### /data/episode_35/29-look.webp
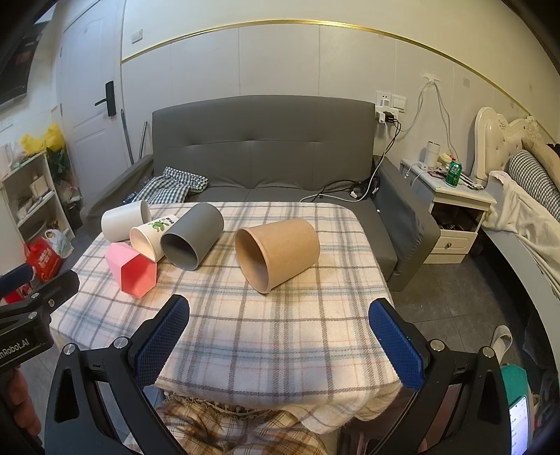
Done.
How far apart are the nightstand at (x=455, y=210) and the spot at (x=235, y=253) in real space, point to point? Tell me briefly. About 133.0 centimetres, straight-line.
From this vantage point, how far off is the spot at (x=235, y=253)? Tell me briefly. Its depth is about 35.0 centimetres.
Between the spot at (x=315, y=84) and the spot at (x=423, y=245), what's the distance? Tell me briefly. Estimated: 86.9 centimetres.
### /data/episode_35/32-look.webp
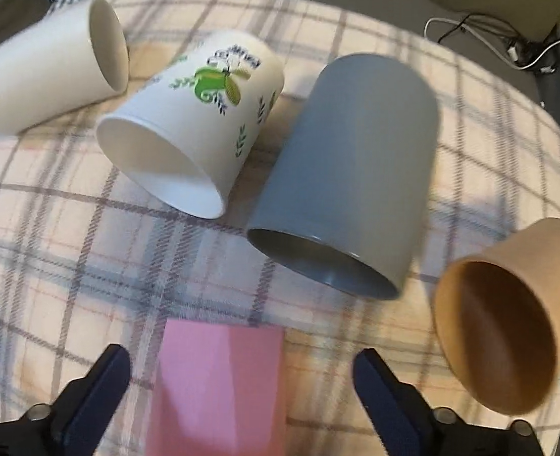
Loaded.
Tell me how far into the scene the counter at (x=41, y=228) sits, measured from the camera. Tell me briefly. It's about 15.4 centimetres away.
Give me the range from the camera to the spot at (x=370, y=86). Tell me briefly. I'd estimate 11.7 centimetres.
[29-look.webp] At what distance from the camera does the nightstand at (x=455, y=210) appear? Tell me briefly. The camera is 99.5 centimetres from the nightstand at (x=455, y=210).
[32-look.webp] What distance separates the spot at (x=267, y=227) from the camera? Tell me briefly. Estimated at 10.4 centimetres.
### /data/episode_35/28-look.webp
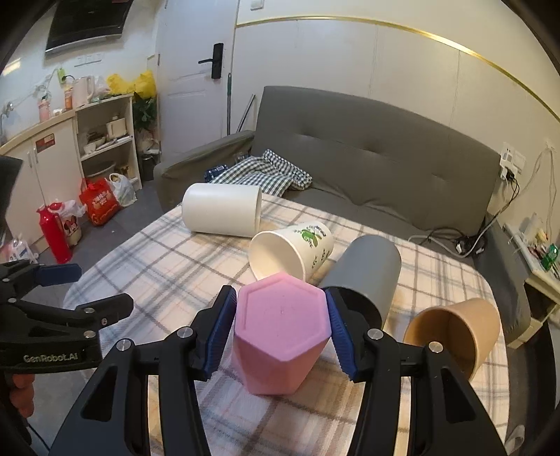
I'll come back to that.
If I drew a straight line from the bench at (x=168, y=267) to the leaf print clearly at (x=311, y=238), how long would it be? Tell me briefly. Close to 17.6 centimetres.
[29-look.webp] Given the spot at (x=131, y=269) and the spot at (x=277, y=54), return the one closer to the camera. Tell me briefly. Should be the spot at (x=131, y=269).
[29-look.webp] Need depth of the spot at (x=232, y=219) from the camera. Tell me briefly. I'd say 43.2 centimetres.
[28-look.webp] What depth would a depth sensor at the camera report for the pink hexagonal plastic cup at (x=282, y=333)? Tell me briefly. Somewhere near 9.1 centimetres.
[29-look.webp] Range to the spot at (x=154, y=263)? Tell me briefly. About 27.9 centimetres from the camera.
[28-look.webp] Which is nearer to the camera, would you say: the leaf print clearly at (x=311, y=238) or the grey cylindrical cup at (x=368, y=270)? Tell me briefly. I'd say the grey cylindrical cup.
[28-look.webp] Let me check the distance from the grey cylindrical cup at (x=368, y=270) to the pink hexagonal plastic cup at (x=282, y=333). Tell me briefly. It comes to 11.4 centimetres.
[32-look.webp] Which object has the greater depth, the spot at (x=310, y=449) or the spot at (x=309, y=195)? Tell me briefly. The spot at (x=310, y=449) is further.
